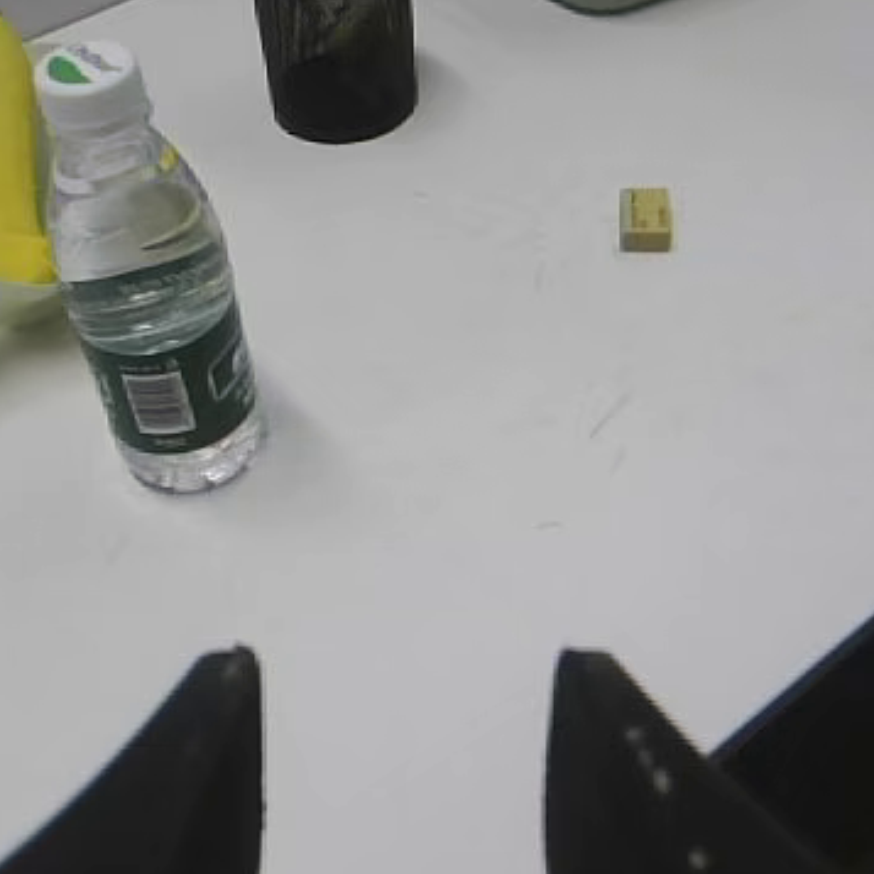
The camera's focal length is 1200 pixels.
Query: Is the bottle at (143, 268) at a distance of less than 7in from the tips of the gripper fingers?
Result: nope
